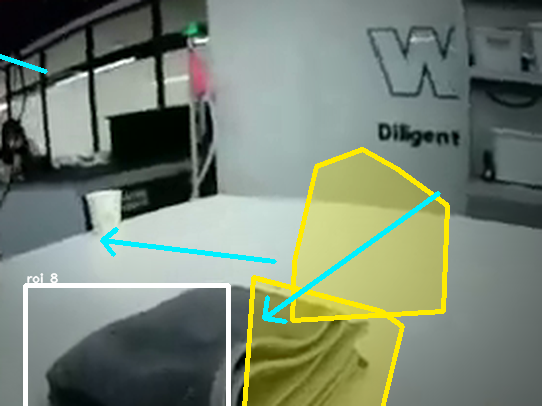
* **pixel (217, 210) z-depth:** 3.2 ft
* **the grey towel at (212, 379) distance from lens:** 0.6 ft
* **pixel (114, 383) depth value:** 0.7 ft
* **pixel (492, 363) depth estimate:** 1.0 ft
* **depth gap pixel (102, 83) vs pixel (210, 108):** 4.6 ft
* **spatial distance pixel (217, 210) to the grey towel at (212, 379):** 2.7 ft
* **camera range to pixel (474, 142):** 7.6 ft
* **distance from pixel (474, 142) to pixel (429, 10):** 2.8 ft
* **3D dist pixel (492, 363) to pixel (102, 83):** 14.9 ft
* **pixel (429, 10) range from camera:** 7.6 ft
